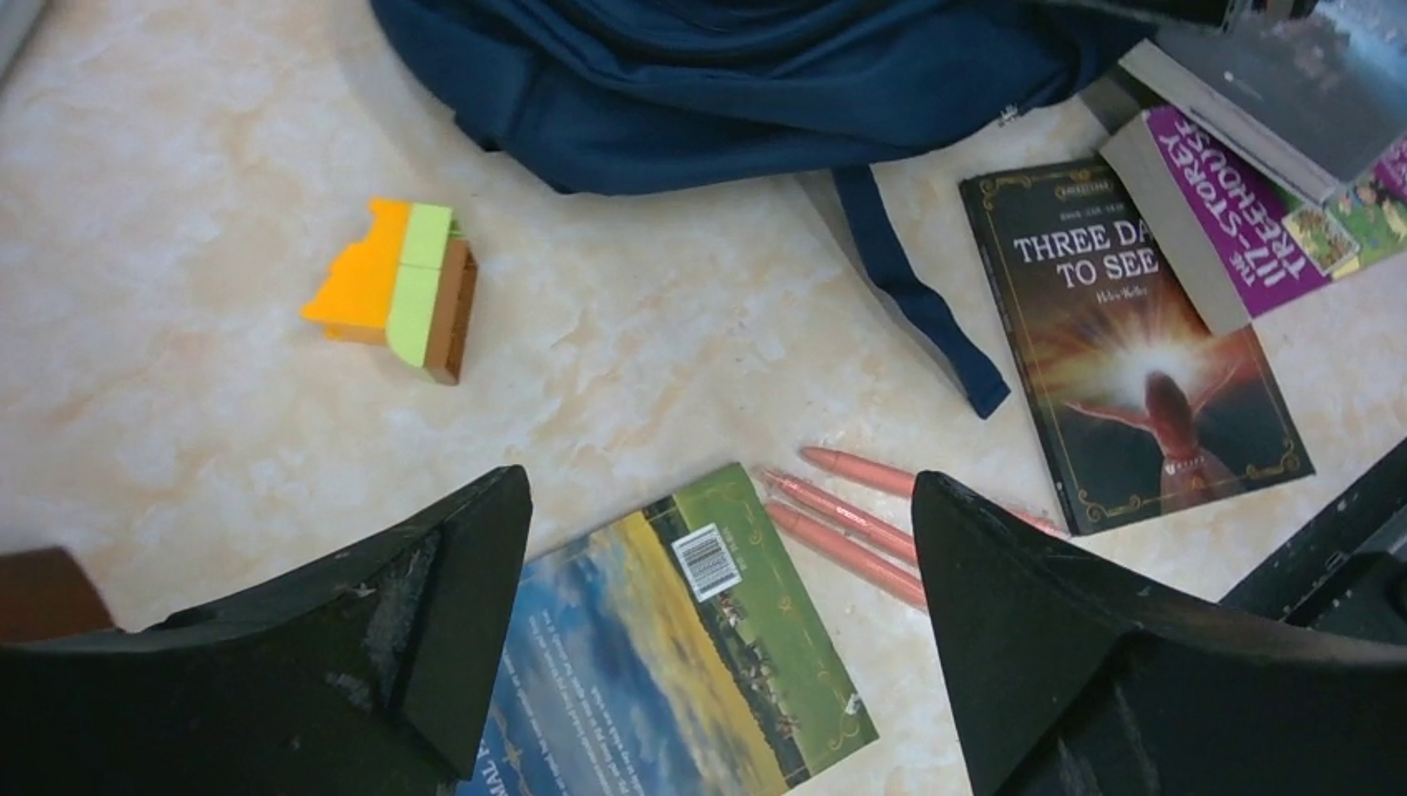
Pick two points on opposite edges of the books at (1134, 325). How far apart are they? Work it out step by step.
Real size ~ 20.8 cm
Endpoints: (1081, 159), (1192, 506)
Size in the image = sqrt((1192 - 1081)**2 + (506 - 159)**2) = 364 px
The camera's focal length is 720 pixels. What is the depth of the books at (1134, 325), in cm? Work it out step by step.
Depth = focal length * real size / size in the image = 720 * 20.8 / 364 = 41.1 cm
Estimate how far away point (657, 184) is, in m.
0.328
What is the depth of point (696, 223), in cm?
39.1
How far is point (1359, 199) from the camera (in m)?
0.423
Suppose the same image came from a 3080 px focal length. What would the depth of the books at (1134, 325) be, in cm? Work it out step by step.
Depth = focal length * real size / size in the image = 3080 * 20.8 / 364 = 176.0 cm
